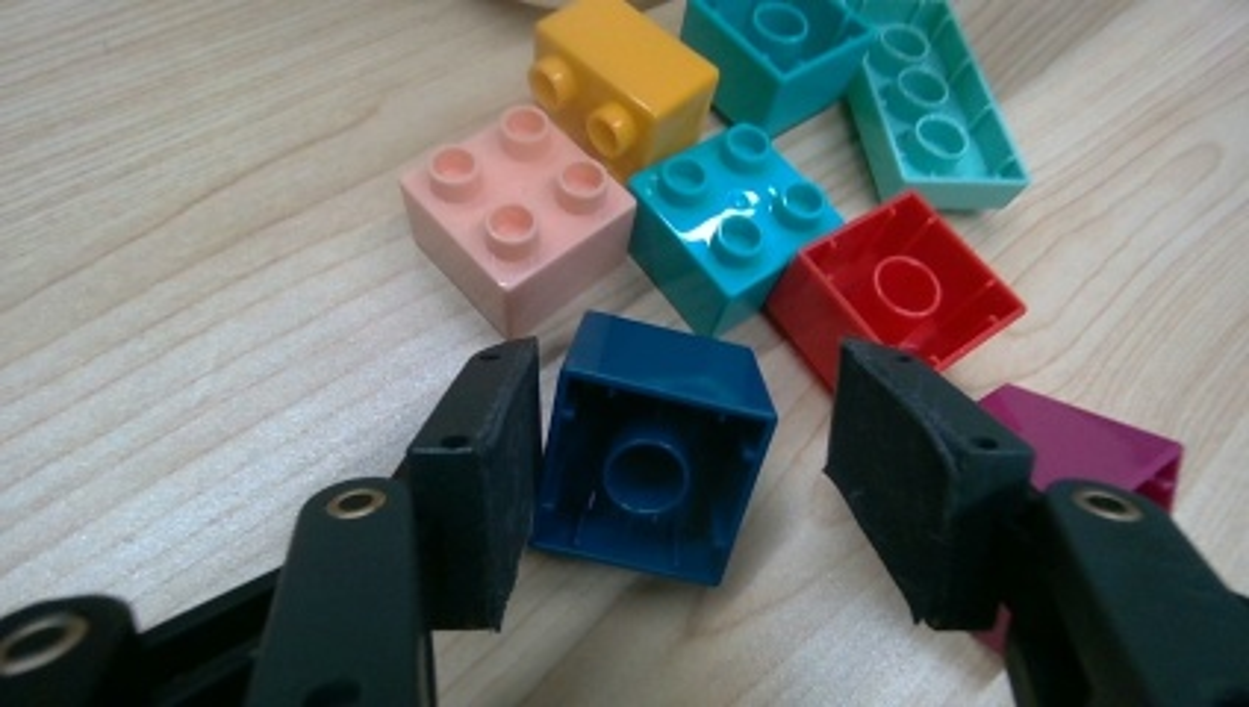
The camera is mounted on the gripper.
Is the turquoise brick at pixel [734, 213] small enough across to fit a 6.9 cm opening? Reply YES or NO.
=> YES
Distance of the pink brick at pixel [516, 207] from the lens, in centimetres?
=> 11.1 cm
